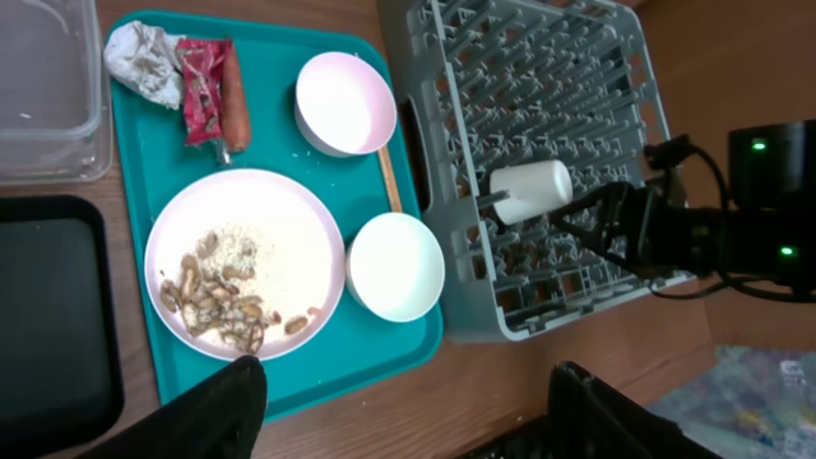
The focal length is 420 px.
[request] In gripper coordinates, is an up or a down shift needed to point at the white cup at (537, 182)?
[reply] down
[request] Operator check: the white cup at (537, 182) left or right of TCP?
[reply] right
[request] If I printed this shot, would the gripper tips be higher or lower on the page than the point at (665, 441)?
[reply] higher
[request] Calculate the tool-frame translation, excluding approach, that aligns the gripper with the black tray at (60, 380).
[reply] 27.7 centimetres to the left, 17.8 centimetres down
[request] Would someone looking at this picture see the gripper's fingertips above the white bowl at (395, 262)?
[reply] no
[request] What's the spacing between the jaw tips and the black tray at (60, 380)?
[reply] about 37.0 centimetres
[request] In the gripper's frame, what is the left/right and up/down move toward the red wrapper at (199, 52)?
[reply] 20.7 centimetres to the left, 5.2 centimetres up
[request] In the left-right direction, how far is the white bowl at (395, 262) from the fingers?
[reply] 1.6 centimetres to the left
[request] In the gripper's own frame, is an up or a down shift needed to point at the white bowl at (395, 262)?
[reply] down
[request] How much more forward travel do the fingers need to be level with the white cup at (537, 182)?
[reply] about 37.2 centimetres
